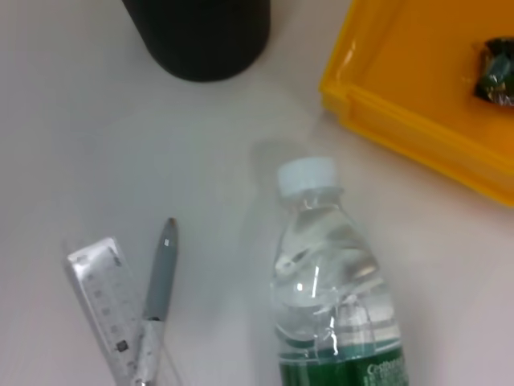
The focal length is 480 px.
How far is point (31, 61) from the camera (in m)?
0.30
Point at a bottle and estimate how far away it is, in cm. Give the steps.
Location: (336, 327)
Edges: (272, 282), (378, 269)
Apparent span = √((378 - 272)² + (282 - 269)²) = 107 px
Physical span ≈ 5.0 cm
Depth = focal length × physical span / apparent span = 480 × 5.0 / 107 = 22.4 cm
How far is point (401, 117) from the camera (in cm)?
22.6
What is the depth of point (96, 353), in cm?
26.1
